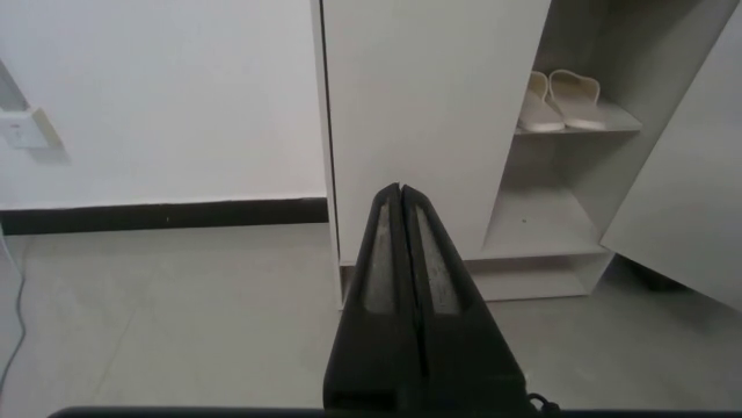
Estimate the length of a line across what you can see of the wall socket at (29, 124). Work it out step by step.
True size ≈ 8.1 cm
Edge pixels: (28, 110), (31, 147)
Size in pixels = sqrt((31 - 28)^2 + (147 - 110)^2) = 37 px
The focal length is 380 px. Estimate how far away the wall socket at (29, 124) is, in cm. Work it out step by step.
Depth = focal length * true size / size in pixels = 380 * 8.1 / 37 = 83.2 cm
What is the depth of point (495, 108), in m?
0.533
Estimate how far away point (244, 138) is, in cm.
86.7
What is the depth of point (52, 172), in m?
0.887
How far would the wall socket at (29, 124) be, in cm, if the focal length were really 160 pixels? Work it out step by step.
Depth = focal length * true size / size in pixels = 160 * 8.1 / 37 = 35.0 cm
